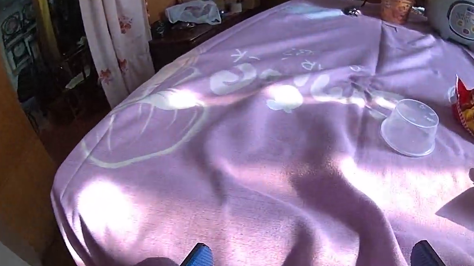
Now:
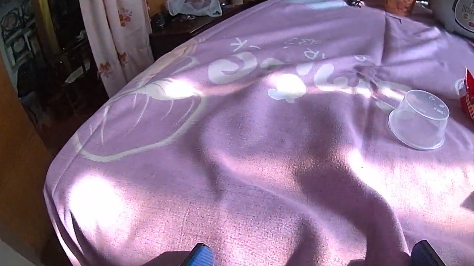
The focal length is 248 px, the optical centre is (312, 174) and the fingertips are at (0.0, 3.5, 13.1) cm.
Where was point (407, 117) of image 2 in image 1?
[399, 126]
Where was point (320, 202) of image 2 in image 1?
[315, 205]
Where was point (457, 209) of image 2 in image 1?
[446, 212]
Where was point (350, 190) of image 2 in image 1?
[343, 194]
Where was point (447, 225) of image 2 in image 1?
[436, 227]
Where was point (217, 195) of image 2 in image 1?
[221, 200]
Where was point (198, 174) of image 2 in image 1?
[203, 180]
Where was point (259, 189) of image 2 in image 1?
[259, 194]
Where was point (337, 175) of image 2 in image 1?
[331, 181]
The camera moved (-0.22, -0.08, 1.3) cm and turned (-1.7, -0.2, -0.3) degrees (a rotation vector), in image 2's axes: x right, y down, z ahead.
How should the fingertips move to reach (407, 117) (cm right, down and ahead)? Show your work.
Same point in image 1: (399, 126)
Lens distortion: small
With the camera's turn undone = (399, 126) rotated by (1.7, 0.2, 0.3) degrees = (401, 119)
Parallax in x = 401 - 407 = -6 px, too small to triangulate
Depth by eye ≈ 19.6 cm
Right of the camera ≈ 8.1 cm
Down from the camera ≈ -4.8 cm
Offset = (right, down, depth) - fingertips = (8.1, -4.8, 19.6) - (0.0, 3.5, 13.1) = (8.1, -8.3, 6.5) cm
Between the fingers? no
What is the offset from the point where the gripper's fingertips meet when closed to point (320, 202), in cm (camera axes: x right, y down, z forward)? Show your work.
Same point in image 1: (315, 205)
Lens distortion: small
With the camera's turn undone = (315, 205) rotated by (1.7, 0.2, 0.3) degrees = (316, 198)
Parallax in x = 316 - 320 = -4 px, too small to triangulate
Depth by eye ≈ 14.8 cm
Right of the camera = (x - centre x) × depth / focal length = (320 - 312) × 14.8 / 248 = 0.5 cm
Down from the camera = (y - centre y) × depth / focal length = (202 - 174) × 14.8 / 248 = 1.7 cm
Offset = (right, down, depth) - fingertips = (0.5, 1.7, 14.8) - (0.0, 3.5, 13.1) = (0.5, -1.8, 1.7) cm
Between the fingers? no
